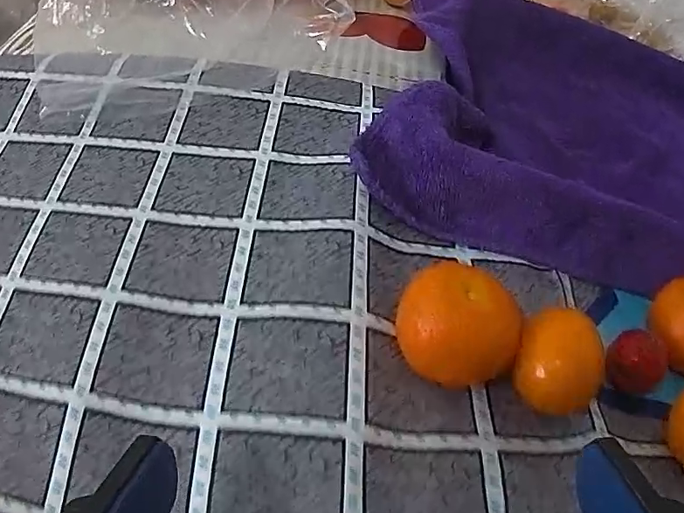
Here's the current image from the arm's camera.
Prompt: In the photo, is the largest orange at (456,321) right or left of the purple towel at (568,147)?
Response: Left

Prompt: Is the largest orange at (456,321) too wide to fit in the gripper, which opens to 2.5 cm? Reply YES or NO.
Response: YES

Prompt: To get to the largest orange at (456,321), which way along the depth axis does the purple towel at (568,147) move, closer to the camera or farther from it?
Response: Closer

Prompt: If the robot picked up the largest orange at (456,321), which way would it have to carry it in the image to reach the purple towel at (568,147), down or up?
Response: Up

